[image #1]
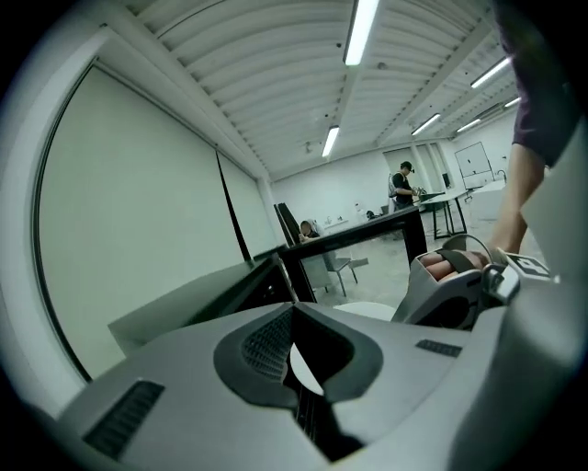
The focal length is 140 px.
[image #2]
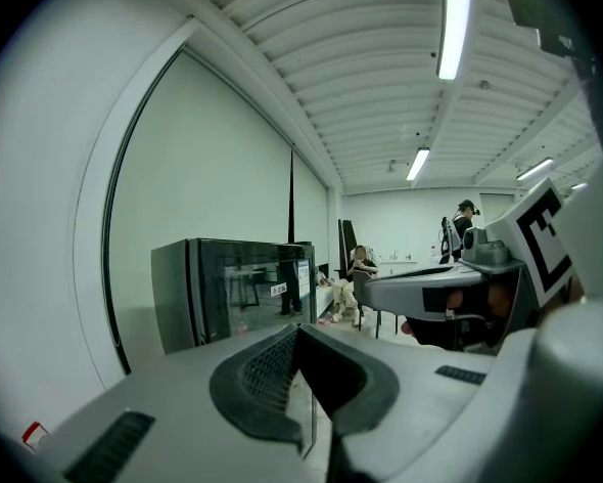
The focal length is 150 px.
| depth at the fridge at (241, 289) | 0.25 m |
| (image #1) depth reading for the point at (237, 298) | 0.19 m |
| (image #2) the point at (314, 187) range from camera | 2.92 m |
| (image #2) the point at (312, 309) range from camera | 0.49 m |
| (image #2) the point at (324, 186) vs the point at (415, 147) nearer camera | the point at (415, 147) |
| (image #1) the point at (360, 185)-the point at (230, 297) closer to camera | the point at (230, 297) |
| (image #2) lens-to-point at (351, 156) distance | 2.93 m |
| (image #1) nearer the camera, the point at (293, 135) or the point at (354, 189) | the point at (293, 135) |
